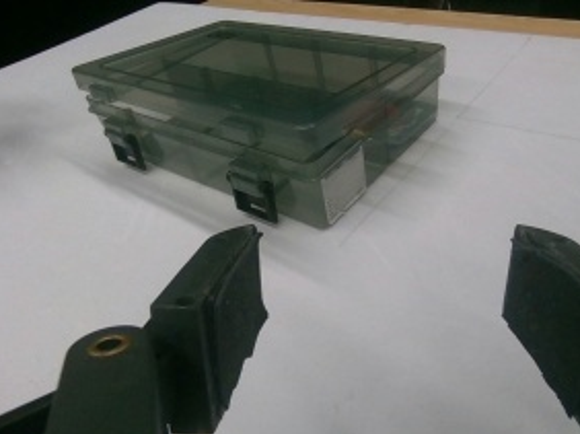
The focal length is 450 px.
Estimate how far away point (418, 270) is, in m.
0.20
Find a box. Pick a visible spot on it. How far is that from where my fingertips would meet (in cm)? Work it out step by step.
Where the fingertips would meet: at (384, 272), depth ≈ 11.2 cm
Box: at (272, 110), depth ≈ 20.5 cm
Forward = object depth - fingertip depth = 20.5 - 11.2 = 9.3 cm
Right of the fingertips ≈ -4.4 cm
Down from the fingertips ≈ -6.9 cm
Straight-line distance = sqrt(forward^2 + right^2 + down^2) = sqrt(9.3^2 + (-4.4)^2 + (-6.9)^2) = 12.4 cm
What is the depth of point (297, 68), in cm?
33.9
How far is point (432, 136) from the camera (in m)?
0.28
